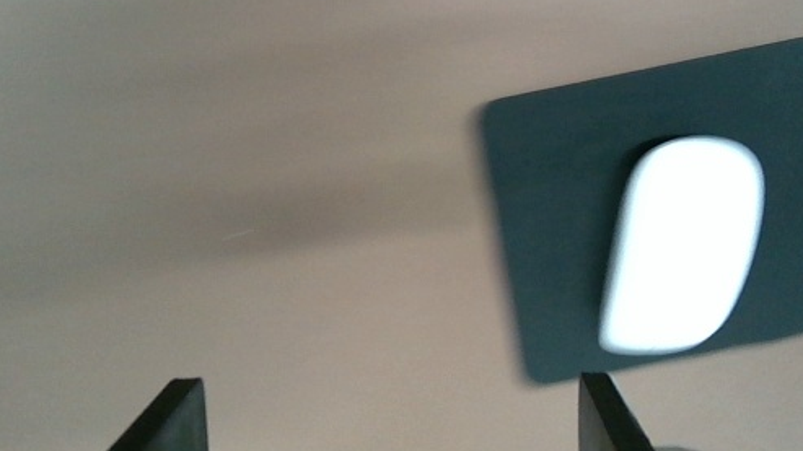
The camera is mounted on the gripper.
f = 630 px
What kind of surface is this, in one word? Table
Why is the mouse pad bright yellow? The mouse pad isn't yellow; it's a dark blue-green colour.
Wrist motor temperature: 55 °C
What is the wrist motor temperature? 55 °C
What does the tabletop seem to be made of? It looks like smooth wood or a wood-like laminate.
In the direction the gripper is pointing, how far off is the mouse seen at (683, 245)? Tell me briefly. Something like 11.4 centimetres.
Compute the lateral displacement of the mouse seen at (683, 245) from the center of the fingertips. Reply in plain English. 11.9 centimetres to the right to line up with the mouse seen at (683, 245).
How far above or below the gripper's pointing line does the mouse seen at (683, 245) sit in the in-hand camera? Tell me briefly. It's 1.0 centimetres up.
